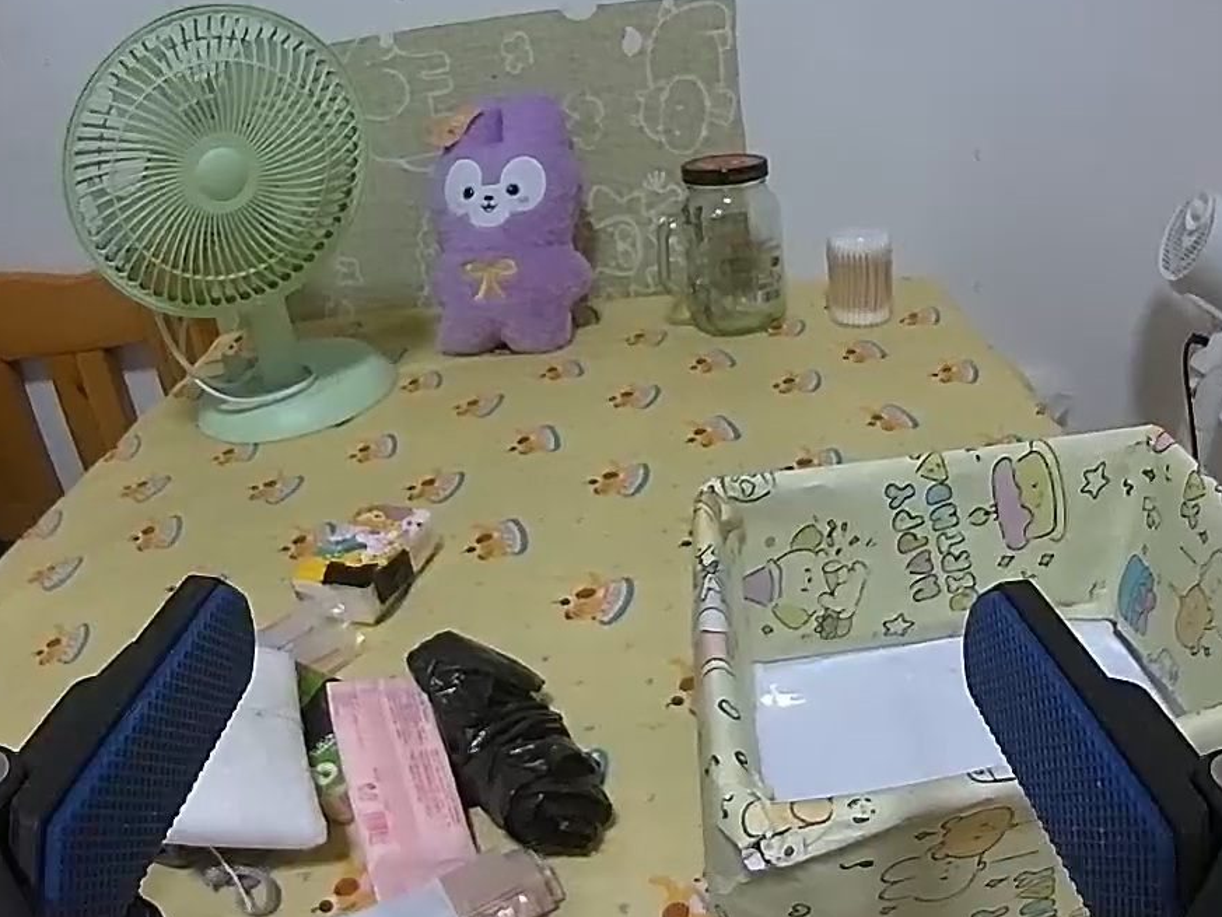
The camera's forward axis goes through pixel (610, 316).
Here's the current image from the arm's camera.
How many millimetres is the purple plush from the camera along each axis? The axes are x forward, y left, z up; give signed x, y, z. (709, 82, 132)
